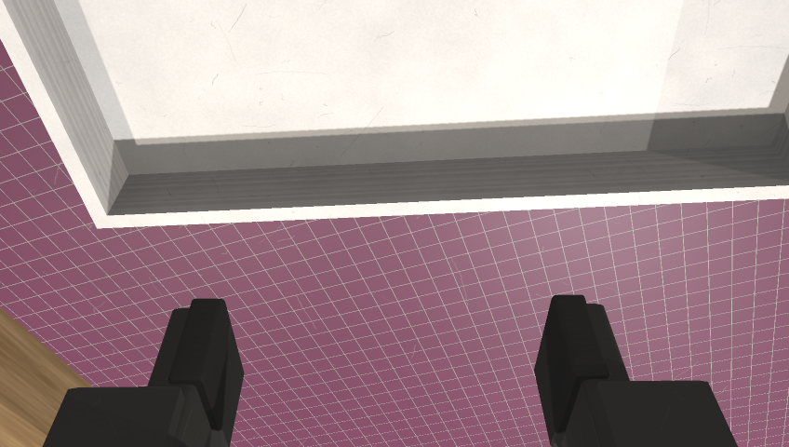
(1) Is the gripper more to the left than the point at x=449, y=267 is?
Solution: yes
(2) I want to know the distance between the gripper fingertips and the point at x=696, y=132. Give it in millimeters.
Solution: 174 mm
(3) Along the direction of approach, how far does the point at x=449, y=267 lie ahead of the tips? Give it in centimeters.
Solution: 12.8 cm
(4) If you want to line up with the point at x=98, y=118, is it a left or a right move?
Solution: left
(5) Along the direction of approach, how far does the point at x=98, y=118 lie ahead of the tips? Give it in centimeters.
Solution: 12.2 cm
